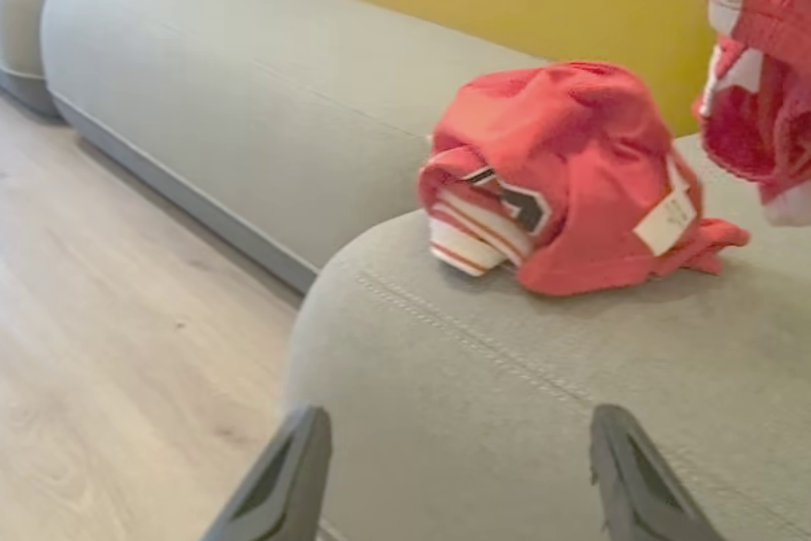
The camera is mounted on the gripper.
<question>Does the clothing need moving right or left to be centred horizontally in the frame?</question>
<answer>left</answer>
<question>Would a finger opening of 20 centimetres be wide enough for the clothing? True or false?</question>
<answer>true</answer>
